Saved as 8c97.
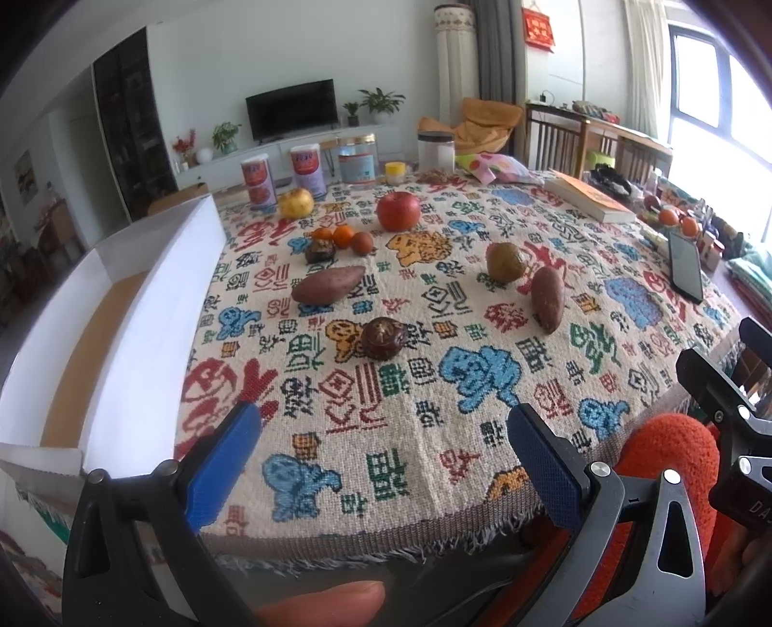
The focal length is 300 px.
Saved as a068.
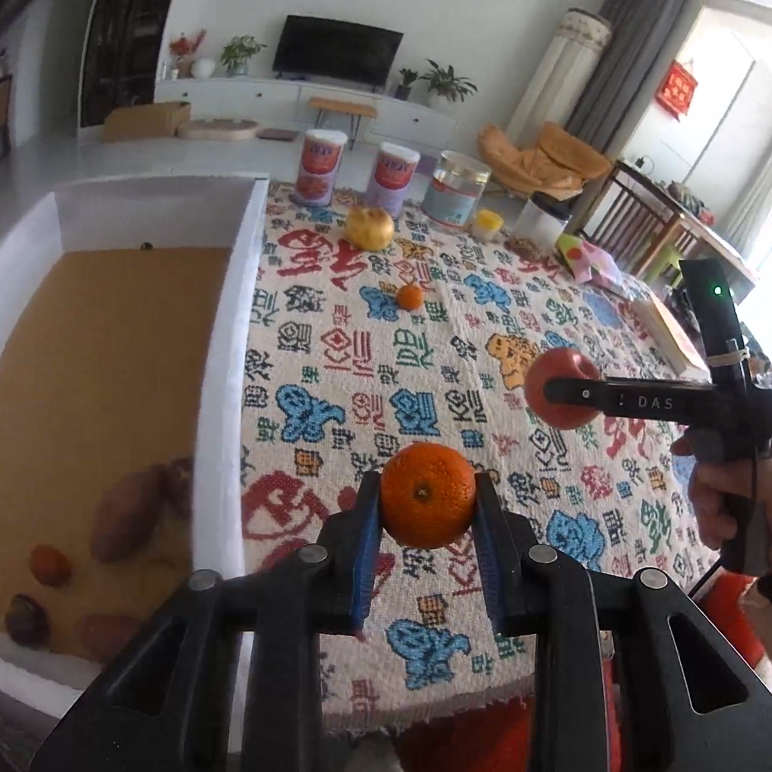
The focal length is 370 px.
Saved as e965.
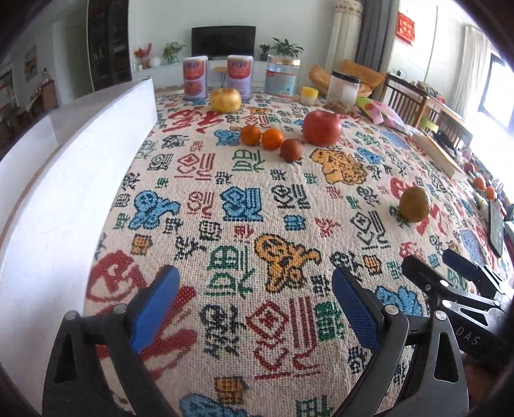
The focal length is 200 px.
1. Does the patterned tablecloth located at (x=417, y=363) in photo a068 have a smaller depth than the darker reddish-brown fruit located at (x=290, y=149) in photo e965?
no
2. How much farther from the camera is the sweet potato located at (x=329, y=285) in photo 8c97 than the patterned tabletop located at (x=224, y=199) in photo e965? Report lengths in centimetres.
9.8
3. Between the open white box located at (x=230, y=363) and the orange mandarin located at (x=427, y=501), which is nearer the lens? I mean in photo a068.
orange mandarin
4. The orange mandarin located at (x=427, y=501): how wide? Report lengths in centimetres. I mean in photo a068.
2.8
